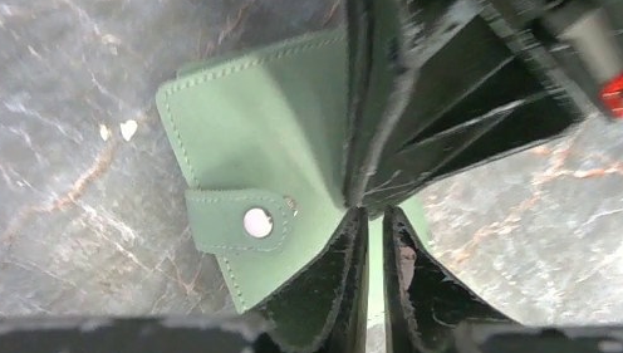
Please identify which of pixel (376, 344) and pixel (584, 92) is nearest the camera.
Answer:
pixel (584, 92)
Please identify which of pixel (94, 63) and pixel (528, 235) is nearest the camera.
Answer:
pixel (94, 63)
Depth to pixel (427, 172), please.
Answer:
17.1 centimetres
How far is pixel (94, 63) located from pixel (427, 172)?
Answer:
11.9 centimetres
